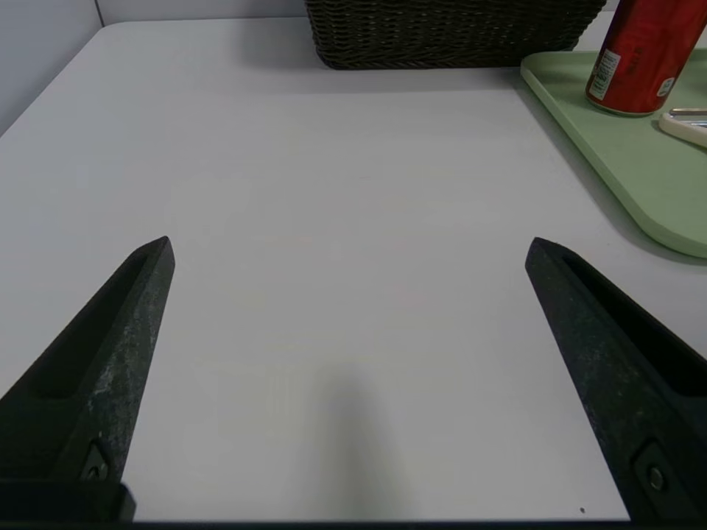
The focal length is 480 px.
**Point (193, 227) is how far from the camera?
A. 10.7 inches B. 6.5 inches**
A. 10.7 inches

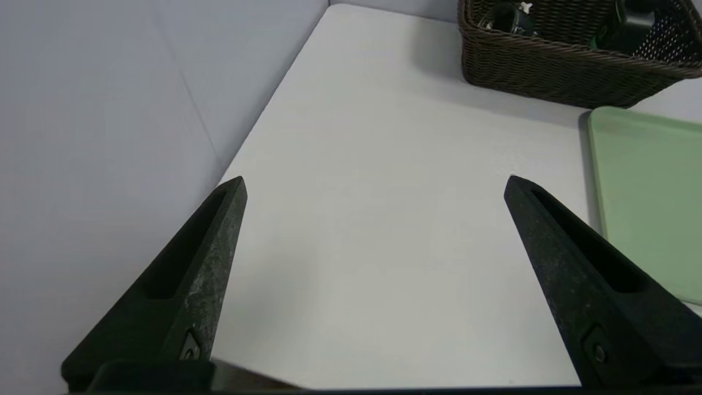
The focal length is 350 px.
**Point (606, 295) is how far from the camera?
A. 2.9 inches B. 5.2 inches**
A. 2.9 inches

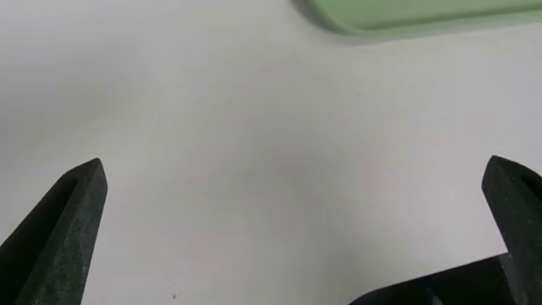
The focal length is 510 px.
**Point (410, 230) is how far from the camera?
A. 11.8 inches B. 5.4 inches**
A. 11.8 inches

